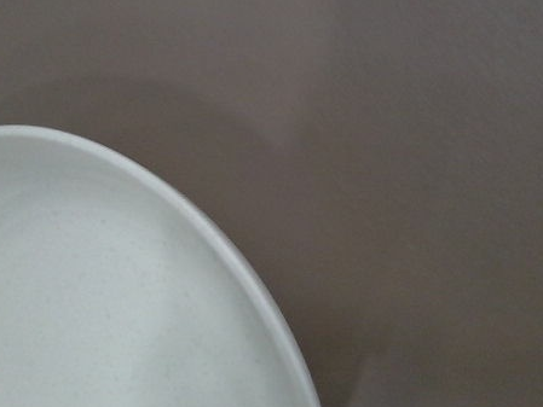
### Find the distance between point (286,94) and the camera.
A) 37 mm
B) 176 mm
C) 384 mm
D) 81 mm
B)

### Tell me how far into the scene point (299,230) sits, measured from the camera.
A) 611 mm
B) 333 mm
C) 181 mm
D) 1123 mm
C)

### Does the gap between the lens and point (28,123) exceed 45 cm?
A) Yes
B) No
B)

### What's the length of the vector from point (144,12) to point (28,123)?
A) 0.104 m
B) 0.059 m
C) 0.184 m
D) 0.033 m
B)

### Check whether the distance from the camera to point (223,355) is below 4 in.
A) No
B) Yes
A)

